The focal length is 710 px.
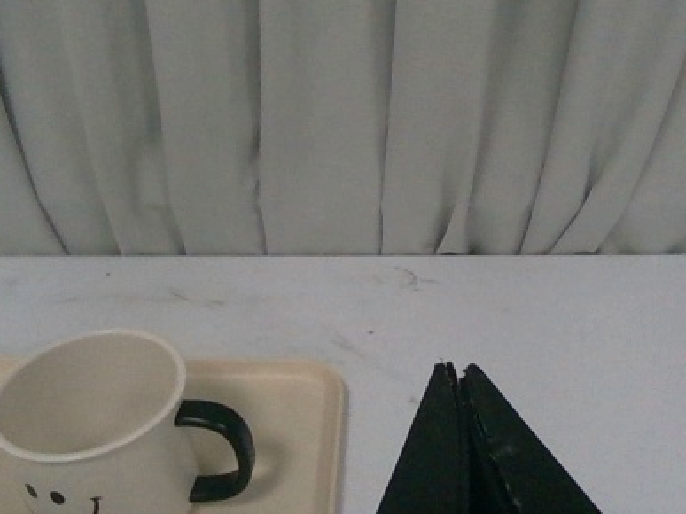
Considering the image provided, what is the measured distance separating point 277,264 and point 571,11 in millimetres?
311

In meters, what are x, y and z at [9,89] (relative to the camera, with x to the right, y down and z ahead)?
(-0.248, -0.125, 0.527)

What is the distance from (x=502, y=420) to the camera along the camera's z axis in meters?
0.084

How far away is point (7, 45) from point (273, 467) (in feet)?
1.148

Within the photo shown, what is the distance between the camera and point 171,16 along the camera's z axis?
18.47 inches

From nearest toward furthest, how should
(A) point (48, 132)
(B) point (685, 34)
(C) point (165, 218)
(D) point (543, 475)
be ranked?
(D) point (543, 475)
(B) point (685, 34)
(A) point (48, 132)
(C) point (165, 218)

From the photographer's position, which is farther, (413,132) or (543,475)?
(413,132)

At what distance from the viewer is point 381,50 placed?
0.495m

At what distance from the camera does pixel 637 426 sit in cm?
45.1

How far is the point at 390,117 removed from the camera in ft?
1.704

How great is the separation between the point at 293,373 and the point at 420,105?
0.211m

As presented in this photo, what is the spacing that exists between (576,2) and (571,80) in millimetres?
53

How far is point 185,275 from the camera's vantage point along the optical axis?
0.604 m

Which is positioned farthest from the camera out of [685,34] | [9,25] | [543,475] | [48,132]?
[48,132]

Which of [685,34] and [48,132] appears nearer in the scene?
[685,34]

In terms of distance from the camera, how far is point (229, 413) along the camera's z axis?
36.3cm

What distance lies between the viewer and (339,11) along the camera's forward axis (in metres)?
0.475

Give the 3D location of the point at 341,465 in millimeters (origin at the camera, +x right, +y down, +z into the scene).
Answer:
(-1, 124, 430)

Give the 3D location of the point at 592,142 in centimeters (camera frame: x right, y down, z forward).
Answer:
(19.0, -8.7, 52.5)

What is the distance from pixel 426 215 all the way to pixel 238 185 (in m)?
0.155

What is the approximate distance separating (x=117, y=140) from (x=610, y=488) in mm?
415

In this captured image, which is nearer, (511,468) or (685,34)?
(511,468)

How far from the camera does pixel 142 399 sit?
41.4 centimetres
